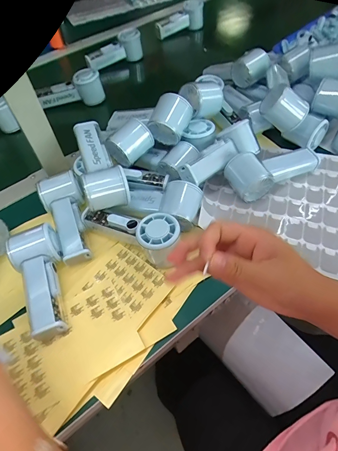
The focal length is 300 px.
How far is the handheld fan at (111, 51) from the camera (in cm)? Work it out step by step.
Endpoints: (84, 57), (141, 43)
Actual size ≈ 15.2 cm
Size in the image = √((141 - 84)² + (57 - 43)²) = 59 px
Distance from the camera = focal length × actual size / size in the image = 300 × 15.2 / 59 = 77.3 cm
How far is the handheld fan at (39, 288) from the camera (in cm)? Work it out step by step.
Endpoints: (27, 230), (58, 335)
Actual size ≈ 14.3 cm
Size in the image = √((58 - 27)² + (335 - 230)²) = 109 px
Distance from the camera = focal length × actual size / size in the image = 300 × 14.3 / 109 = 39.4 cm
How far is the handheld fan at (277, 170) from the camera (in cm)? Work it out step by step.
Endpoints: (233, 189), (311, 150)
Actual size ≈ 13.8 cm
Size in the image = √((311 - 233)² + (189 - 150)²) = 87 px
Distance from the camera = focal length × actual size / size in the image = 300 × 13.8 / 87 = 47.6 cm
